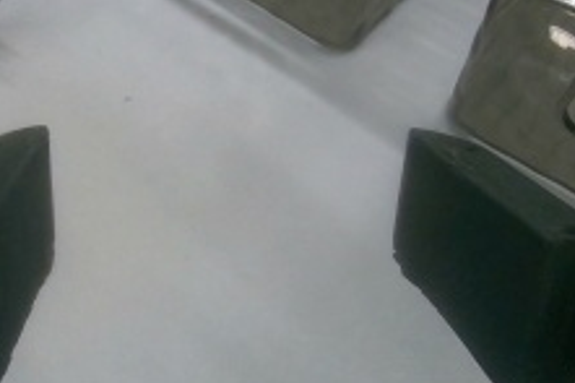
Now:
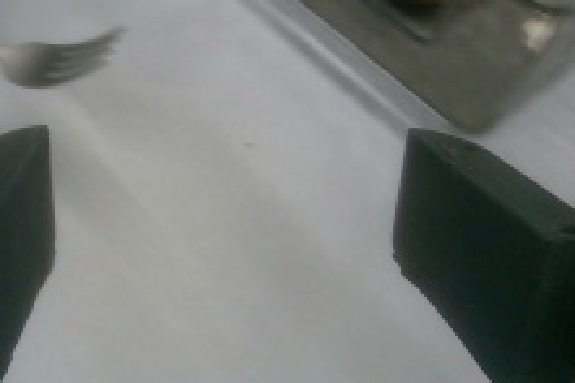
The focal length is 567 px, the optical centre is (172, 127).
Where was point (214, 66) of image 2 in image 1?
[92, 28]
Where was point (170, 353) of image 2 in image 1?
[65, 309]
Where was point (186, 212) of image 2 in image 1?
[72, 173]
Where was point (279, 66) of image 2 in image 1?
[155, 17]
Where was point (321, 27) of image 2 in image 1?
out of view
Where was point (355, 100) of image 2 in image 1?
[229, 37]
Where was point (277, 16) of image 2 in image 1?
out of view
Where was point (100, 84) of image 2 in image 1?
out of view
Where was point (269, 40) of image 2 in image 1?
out of view
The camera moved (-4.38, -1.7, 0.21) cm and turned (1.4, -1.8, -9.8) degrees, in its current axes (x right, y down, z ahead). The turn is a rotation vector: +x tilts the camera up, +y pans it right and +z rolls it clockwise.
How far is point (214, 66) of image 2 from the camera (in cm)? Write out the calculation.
Match in image 1: (92, 28)
Lens distortion: small
With the camera's turn undone = (92, 28) rotated by (-1.4, 1.8, 9.8) degrees = (127, 32)
Parallax in x = 127 - 214 = -87 px
Pixels from centre = 127 - 172 = -45 px
Depth = (focal length * move right - pixels from centre * move ahead) / parallax = (567 * (-4.38) - (-45) * 0.21) / (-87) = (-2483.46 - (-9.45)) / (-87) = -2474.01 / (-87) = 28.4 cm
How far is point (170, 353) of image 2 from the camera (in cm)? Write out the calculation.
Match in image 1: (65, 309)
Lens distortion: small
With the camera's turn undone = (65, 309) rotated by (-1.4, 1.8, 9.8) degrees = (52, 304)
Parallax in x = 52 - 170 = -118 px
Pixels from centre = 52 - 172 = -120 px
Depth = (focal length * move right - pixels from centre * move ahead) / parallax = (567 * (-4.38) - (-120) * 0.21) / (-118) = (-2483.46 - (-25.2)) / (-118) = -2458.26 / (-118) = 20.8 cm
